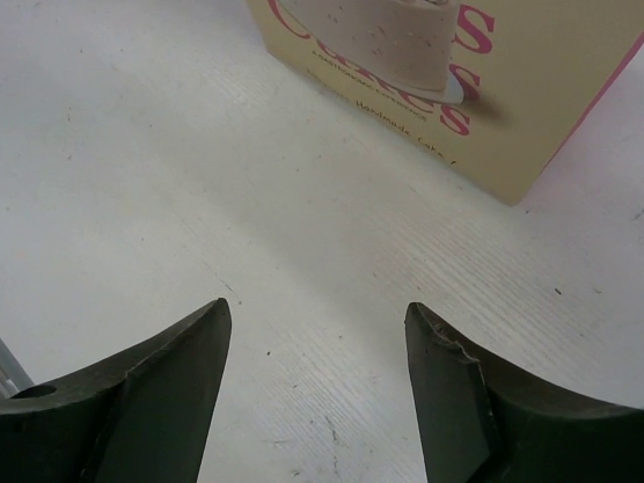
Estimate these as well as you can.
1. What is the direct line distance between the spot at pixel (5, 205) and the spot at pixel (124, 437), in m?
Around 0.37 m.
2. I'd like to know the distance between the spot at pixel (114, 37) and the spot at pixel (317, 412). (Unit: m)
Around 0.33 m.
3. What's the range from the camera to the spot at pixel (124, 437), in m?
Around 0.08 m.
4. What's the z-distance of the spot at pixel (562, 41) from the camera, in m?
Around 0.14 m.
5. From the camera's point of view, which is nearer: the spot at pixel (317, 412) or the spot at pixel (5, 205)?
The spot at pixel (317, 412).
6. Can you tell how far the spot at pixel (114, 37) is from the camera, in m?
Around 0.37 m.
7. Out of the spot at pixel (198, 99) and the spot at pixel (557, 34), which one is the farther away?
The spot at pixel (198, 99).
